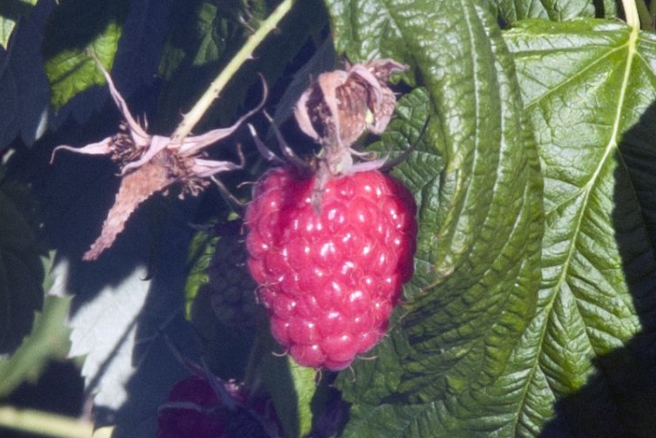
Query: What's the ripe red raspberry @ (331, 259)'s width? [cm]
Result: Just about 1.9 cm.
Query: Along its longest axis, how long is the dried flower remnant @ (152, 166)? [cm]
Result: around 2.8 cm
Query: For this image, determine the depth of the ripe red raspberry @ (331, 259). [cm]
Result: Depth: 15.8 cm.
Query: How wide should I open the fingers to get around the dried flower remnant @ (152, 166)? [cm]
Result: Somewhere near 1.8 cm.
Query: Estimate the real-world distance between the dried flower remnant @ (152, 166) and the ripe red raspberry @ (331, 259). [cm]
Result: About 2.4 cm, straight-line.
